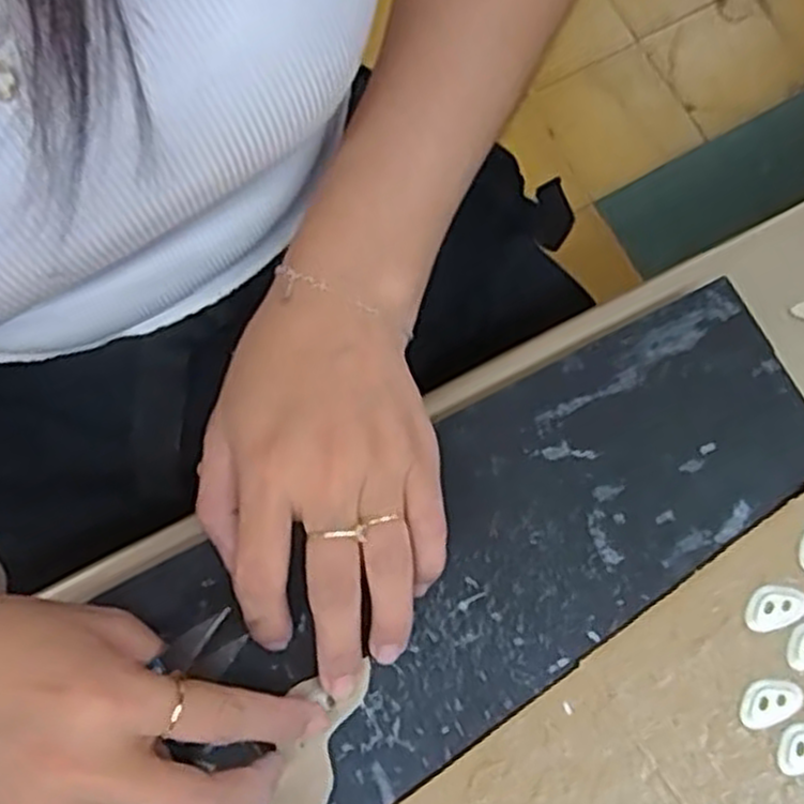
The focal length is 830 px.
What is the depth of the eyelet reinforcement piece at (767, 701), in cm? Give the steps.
Edge pixels: (740, 704), (803, 704)
Physical size: about 2.4 cm
Size in the image = 803 - 740 = 63 px
Distance from the camera = focal length * physical size / size in the image = 830 * 2.4 / 63 = 31.6 cm
